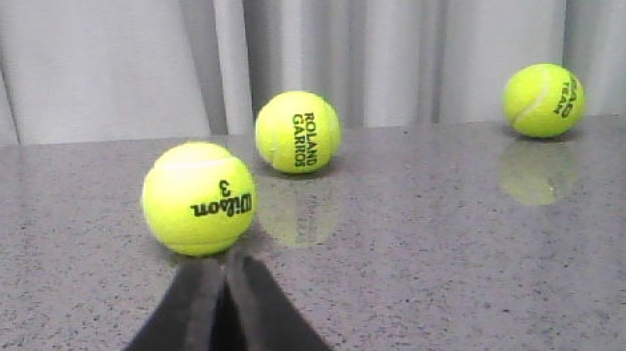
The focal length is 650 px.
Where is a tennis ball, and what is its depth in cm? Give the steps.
Position in the image: (197, 201)
Edges: (141, 199), (255, 199)
Apparent span = 255 - 141 = 114 px
Actual span ≈ 6.7 cm
Depth = focal length * actual span / apparent span = 650 * 6.7 / 114 = 38.2 cm
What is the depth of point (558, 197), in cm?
45.5
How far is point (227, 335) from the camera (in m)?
0.105
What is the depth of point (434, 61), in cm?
67.2
